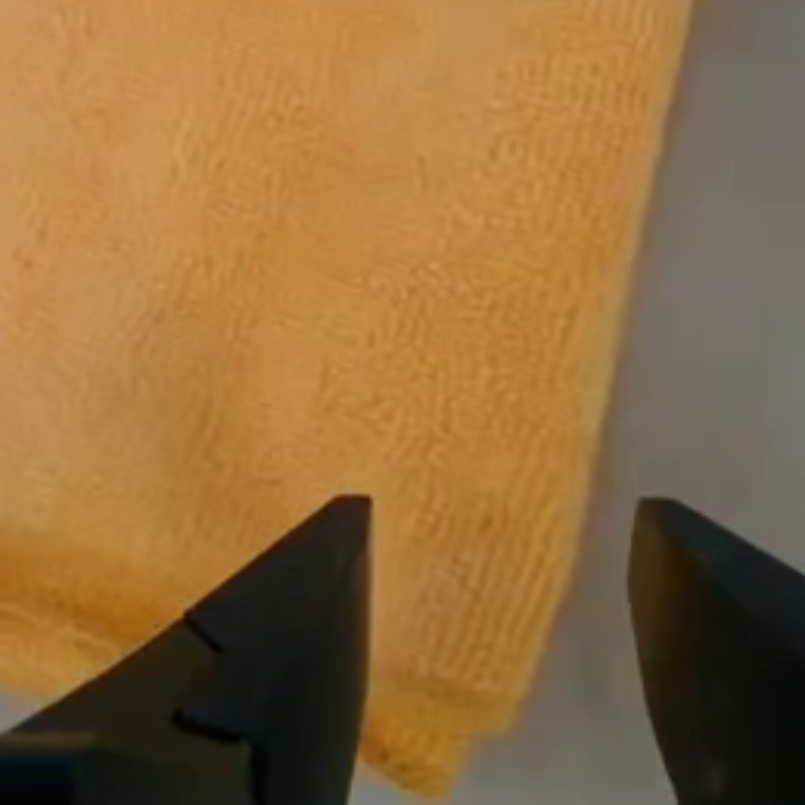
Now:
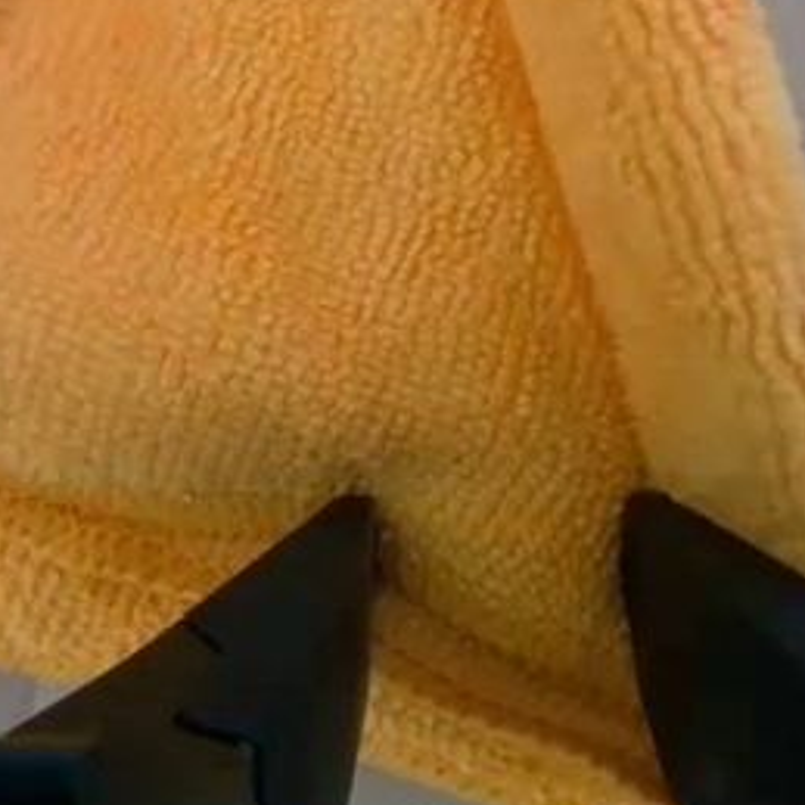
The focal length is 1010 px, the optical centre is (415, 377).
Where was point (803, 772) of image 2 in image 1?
on the gripper
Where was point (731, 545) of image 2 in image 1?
on the gripper
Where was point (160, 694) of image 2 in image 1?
on the gripper
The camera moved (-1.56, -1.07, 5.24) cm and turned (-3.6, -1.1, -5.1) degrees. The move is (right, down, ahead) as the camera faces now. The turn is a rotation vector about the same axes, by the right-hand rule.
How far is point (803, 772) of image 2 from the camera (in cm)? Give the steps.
Match in image 1: it moves with the camera, so can't triangulate
Estimated depth ≈ 6.8 cm
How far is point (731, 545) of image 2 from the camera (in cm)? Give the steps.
Match in image 1: it moves with the camera, so can't triangulate
Estimated depth ≈ 8.9 cm
